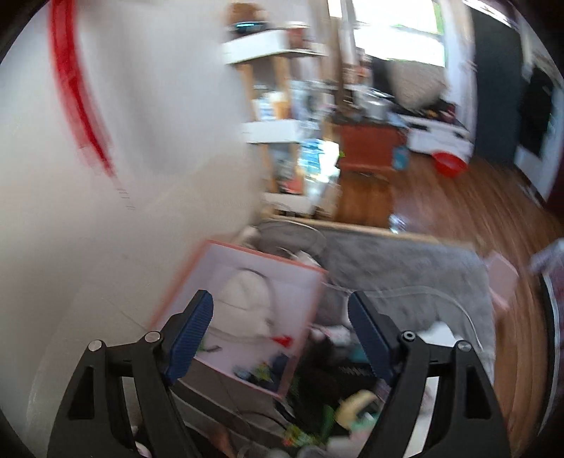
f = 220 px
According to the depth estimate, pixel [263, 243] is 0.689 meters from the camera.
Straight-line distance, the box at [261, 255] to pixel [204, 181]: 0.228 meters.
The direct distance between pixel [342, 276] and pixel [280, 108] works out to 0.484 meters.
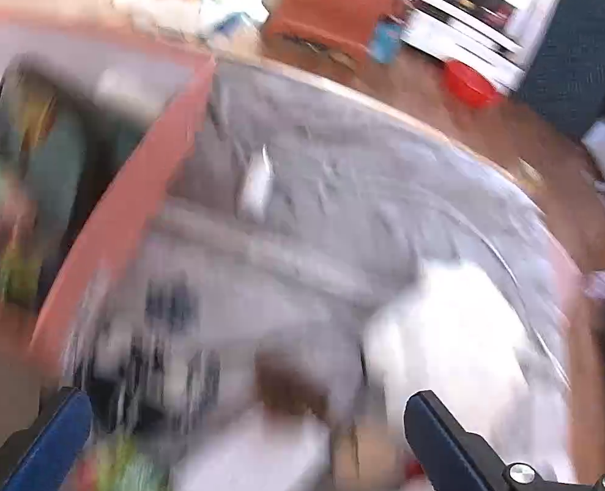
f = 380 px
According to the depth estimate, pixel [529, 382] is 0.343 meters from the camera.
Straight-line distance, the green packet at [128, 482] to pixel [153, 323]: 0.125 meters.
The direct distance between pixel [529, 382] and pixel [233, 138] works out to 0.422 meters.
